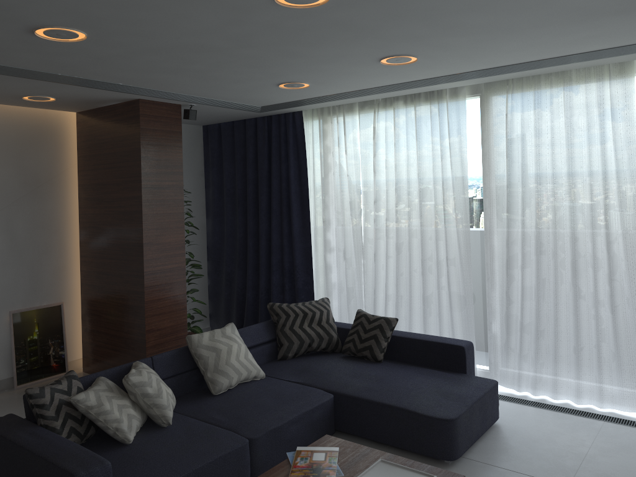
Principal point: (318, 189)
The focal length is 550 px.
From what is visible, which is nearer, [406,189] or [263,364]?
[263,364]

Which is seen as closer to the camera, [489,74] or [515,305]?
[489,74]

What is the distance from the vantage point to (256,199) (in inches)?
245

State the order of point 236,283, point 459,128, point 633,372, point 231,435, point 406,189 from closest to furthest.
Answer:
point 231,435
point 633,372
point 459,128
point 406,189
point 236,283

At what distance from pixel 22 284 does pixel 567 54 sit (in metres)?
4.95

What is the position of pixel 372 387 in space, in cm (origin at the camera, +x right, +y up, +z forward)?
(38, -137, 379)

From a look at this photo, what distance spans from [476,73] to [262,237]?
2.99 meters

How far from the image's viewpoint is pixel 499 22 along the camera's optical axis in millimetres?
2922

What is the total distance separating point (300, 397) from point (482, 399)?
3.96 feet

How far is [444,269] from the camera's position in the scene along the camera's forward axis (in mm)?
4923

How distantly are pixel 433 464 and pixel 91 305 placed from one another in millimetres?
3507

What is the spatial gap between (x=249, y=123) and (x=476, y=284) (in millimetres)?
3021

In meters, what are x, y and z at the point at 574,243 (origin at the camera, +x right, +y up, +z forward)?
(1.94, -0.41, 4.15)

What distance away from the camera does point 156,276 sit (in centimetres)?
487

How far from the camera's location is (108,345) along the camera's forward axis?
16.8ft

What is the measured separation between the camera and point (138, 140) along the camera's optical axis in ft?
15.7

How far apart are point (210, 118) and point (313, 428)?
3.67m

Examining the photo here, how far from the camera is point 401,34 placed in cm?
308

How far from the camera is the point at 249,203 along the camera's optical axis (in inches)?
244

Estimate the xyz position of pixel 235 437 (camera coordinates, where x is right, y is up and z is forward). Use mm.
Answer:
(-472, -1412, 3124)

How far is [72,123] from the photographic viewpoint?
5509mm

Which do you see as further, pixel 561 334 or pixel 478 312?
pixel 478 312

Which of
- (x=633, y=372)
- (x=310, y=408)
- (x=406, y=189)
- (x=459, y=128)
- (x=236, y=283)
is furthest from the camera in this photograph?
(x=236, y=283)
